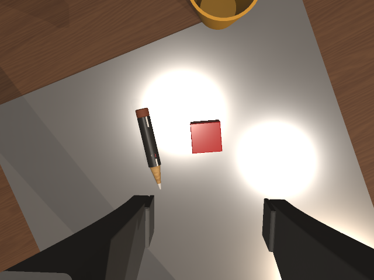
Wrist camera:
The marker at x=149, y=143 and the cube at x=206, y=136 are 7.2 cm apart.
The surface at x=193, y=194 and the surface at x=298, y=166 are 14.0 cm apart.
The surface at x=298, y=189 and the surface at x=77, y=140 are 29.1 cm apart.
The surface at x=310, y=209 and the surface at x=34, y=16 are 42.6 cm apart.
